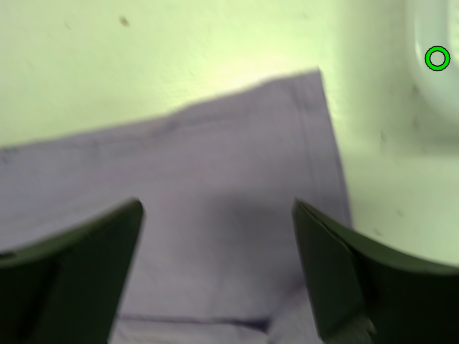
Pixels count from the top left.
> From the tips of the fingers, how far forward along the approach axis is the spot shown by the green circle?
103 mm
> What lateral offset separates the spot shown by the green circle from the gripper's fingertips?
right by 148 mm
